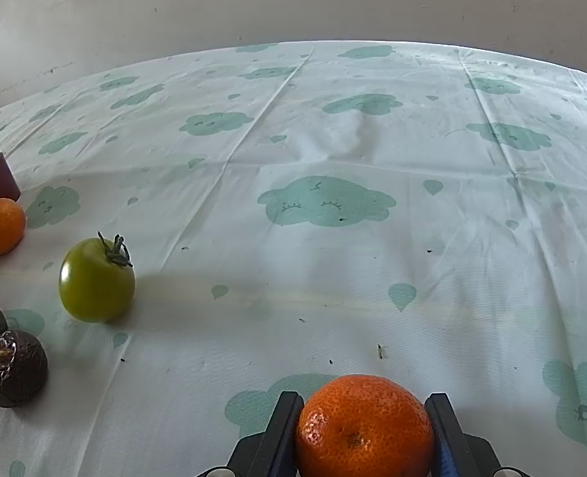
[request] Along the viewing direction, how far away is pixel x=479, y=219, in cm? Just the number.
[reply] 18.7
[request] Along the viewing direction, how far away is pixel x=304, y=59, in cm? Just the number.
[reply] 43.7
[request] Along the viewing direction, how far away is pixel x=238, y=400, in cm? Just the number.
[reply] 12.8
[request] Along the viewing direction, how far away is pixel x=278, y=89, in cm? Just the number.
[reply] 35.6
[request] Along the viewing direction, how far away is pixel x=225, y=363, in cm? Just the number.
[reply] 14.1
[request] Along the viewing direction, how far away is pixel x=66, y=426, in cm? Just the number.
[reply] 12.6
